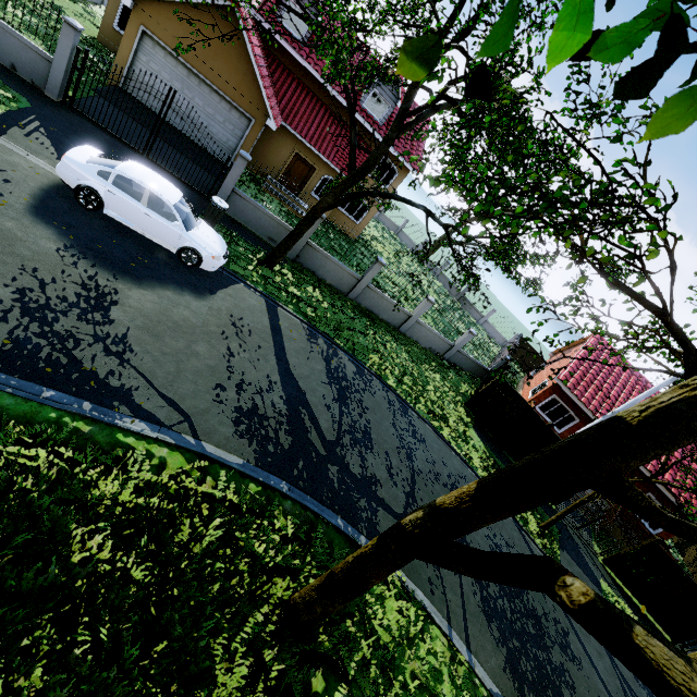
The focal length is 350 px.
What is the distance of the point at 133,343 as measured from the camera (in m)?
7.49

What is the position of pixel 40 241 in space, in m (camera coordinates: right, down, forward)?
(-6.79, -2.37, 7.69)

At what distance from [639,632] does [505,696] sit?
28.2 ft

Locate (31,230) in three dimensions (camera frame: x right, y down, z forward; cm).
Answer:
(-703, -262, 772)

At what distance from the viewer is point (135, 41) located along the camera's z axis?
14336 millimetres

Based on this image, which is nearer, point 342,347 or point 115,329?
point 115,329

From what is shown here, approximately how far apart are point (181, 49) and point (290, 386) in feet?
37.2

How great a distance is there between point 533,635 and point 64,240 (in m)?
15.8

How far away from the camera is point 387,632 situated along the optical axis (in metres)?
6.78

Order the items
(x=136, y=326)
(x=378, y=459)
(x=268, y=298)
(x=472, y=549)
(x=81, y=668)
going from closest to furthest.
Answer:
(x=472, y=549), (x=81, y=668), (x=136, y=326), (x=378, y=459), (x=268, y=298)

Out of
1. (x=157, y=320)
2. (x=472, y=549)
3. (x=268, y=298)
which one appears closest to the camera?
(x=472, y=549)

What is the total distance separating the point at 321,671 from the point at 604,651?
11648 mm

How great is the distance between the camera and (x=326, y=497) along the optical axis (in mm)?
8148

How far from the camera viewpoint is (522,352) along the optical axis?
37.3m

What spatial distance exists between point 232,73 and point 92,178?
1007cm

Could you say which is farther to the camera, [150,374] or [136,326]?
[136,326]

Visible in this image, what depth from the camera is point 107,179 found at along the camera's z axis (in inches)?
361

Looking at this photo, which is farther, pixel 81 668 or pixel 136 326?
pixel 136 326

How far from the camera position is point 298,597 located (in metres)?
5.49

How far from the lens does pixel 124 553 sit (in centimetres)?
501

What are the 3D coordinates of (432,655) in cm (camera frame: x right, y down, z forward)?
(173, 629, 715)

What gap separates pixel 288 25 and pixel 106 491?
24.0m

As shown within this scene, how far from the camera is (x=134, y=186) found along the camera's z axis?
1068 cm
